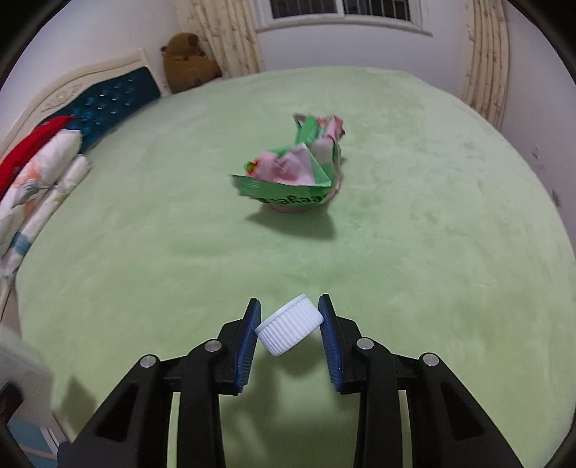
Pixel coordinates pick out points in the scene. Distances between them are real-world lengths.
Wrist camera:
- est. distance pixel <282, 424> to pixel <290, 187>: 16.4 cm
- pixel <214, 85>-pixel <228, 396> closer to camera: pixel <228, 396>
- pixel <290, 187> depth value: 16.0 cm
